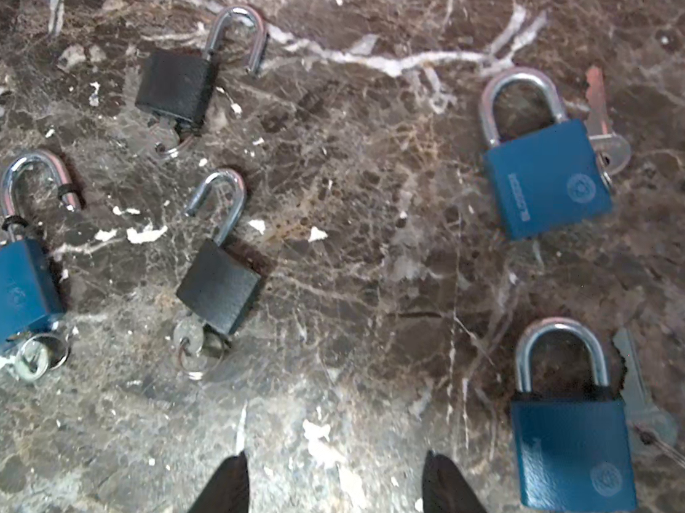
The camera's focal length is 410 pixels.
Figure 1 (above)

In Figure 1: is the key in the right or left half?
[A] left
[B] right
B

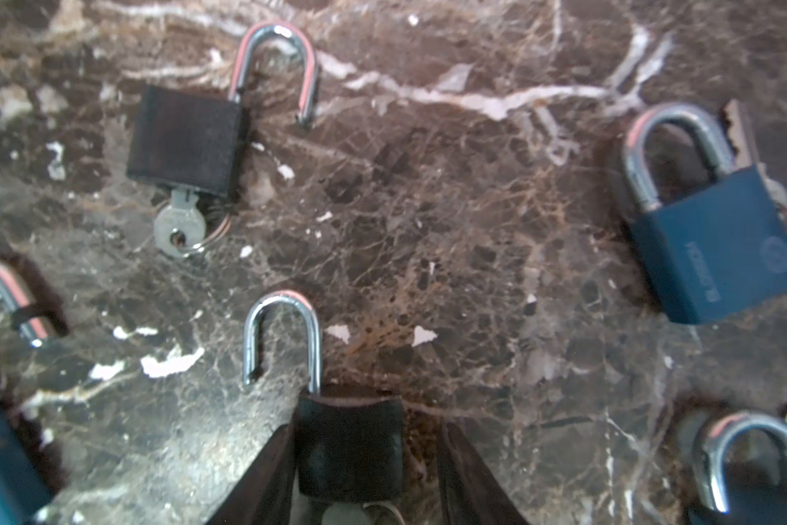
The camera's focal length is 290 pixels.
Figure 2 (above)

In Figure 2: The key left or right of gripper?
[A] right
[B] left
B

